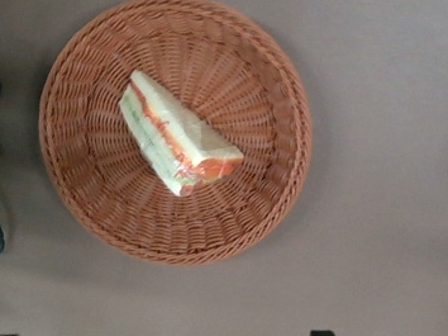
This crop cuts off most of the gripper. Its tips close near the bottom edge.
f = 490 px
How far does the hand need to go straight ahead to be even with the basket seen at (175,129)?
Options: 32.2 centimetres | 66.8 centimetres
32.2 centimetres
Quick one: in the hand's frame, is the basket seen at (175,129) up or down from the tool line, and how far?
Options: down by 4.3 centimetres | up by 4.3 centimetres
up by 4.3 centimetres
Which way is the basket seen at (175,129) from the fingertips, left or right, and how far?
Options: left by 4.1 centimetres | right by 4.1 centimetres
left by 4.1 centimetres
